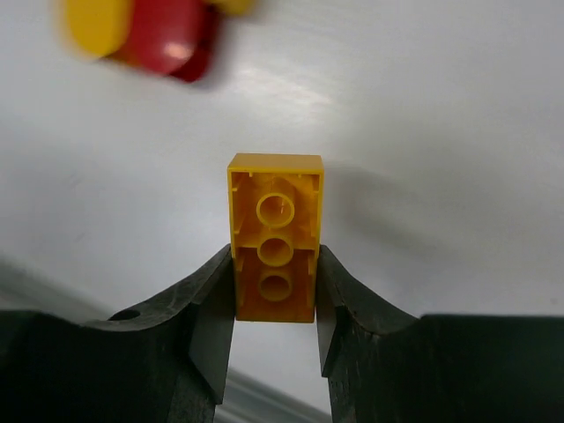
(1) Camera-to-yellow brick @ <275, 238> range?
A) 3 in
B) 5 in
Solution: B
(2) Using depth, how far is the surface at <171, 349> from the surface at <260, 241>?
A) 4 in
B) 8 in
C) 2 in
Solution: C
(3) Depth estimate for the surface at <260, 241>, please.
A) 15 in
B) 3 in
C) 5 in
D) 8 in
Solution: C
